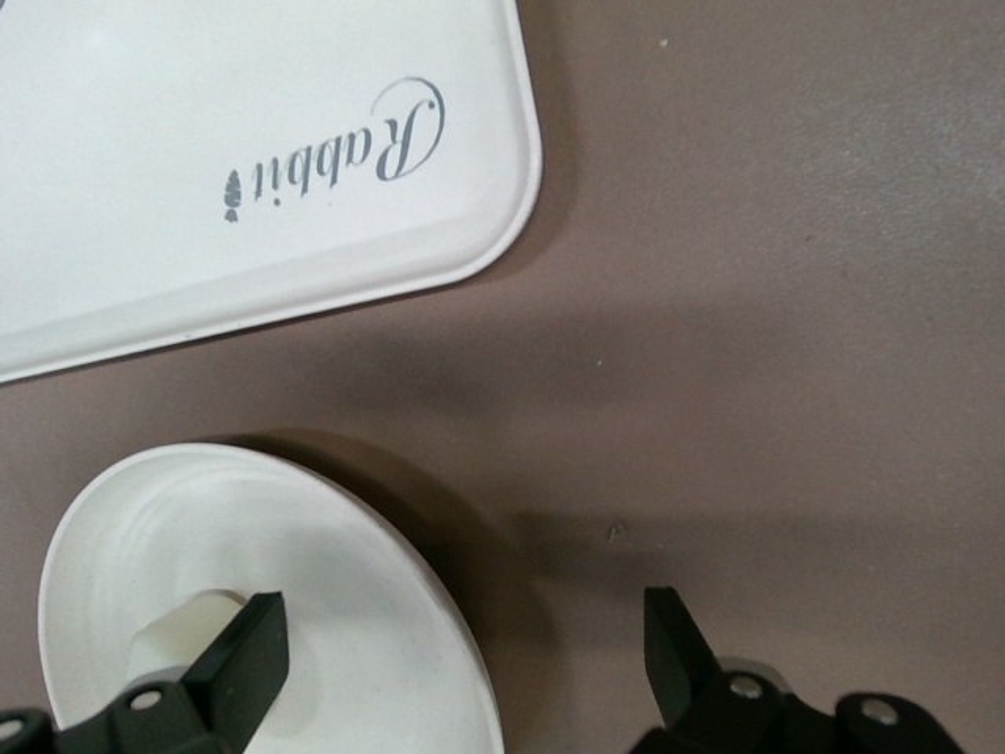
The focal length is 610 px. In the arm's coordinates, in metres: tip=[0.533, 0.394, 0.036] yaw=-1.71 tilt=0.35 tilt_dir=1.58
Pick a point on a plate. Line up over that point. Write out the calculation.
Plate: at (314, 581)
Spot straight below the gripper: (512, 541)
Error right in the picture ≈ -0.076 m
Error up in the picture ≈ -0.025 m
Picture right, in the arm's axes = (cos(yaw), sin(yaw)) = (cos(-1.71), sin(-1.71)) = (-0.139, -0.990)
Picture up, in the arm's axes = (-sin(yaw), cos(yaw)) = (0.990, -0.139)
Move = error right * picture right + error up * picture up = -0.076 * (-0.139, -0.990) + (-0.025) * (0.990, -0.139) = (-0.014, 0.079) m
Goal = tip + move = (0.533, 0.394) + (-0.014, 0.079) = (0.519, 0.473) m
Distance to move = sqrt((-0.014)^2 + 0.079^2) = 0.080 m
Lined up to begin with (within 0.02 m)? 0.080 >= 0.02, so no
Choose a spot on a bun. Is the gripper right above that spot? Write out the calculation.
Bun: at (189, 618)
Spot straight below the gripper: (512, 541)
Error right in the picture ≈ -0.122 m
Error up in the picture ≈ -0.039 m
Picture right, in the arm's axes = (cos(yaw), sin(yaw)) = (cos(-1.71), sin(-1.71)) = (-0.139, -0.990)
Picture up, in the arm's axes = (-sin(yaw), cos(yaw)) = (0.990, -0.139)
Move = error right * picture right + error up * picture up = -0.122 * (-0.139, -0.990) + (-0.039) * (0.990, -0.139) = (-0.022, 0.126) m
Goal = tip + move = (0.533, 0.394) + (-0.022, 0.126) = (0.511, 0.520) m
Distance to move = sqrt((-0.022)^2 + 0.126^2) = 0.128 m
Lined up (within 0.02 m)? 0.128 >= 0.02, so no
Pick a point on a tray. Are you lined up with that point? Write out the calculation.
Tray: at (189, 142)
Spot straight below the gripper: (512, 541)
Error right in the picture ≈ -0.117 m
Error up in the picture ≈ 0.134 m
Picture right, in the arm's axes = (cos(yaw), sin(yaw)) = (cos(-1.71), sin(-1.71)) = (-0.139, -0.990)
Picture up, in the arm's axes = (-sin(yaw), cos(yaw)) = (0.990, -0.139)
Move = error right * picture right + error up * picture up = -0.117 * (-0.139, -0.990) + 0.134 * (0.990, -0.139) = (0.149, 0.097) m
Goal = tip + move = (0.533, 0.394) + (0.149, 0.097) = (0.682, 0.491) m
Distance to move = sqrt(0.149^2 + 0.097^2) = 0.178 m
Lined up (within 0.02 m)? 0.178 >= 0.02, so no
